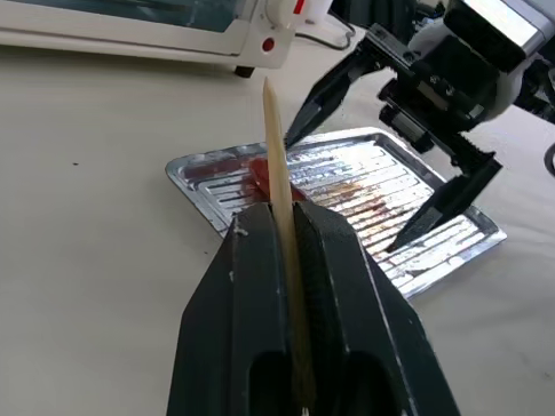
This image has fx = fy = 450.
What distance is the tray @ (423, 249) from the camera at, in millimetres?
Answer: Maybe 297 millimetres.
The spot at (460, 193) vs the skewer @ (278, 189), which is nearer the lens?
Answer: Looks like the skewer @ (278, 189).
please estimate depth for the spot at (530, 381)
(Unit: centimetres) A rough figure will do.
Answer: The spot at (530, 381) sits about 24 centimetres away.
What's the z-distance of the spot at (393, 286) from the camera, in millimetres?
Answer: Maybe 71 millimetres.
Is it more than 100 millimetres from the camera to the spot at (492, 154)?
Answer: Yep
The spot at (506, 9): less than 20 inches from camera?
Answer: Yep
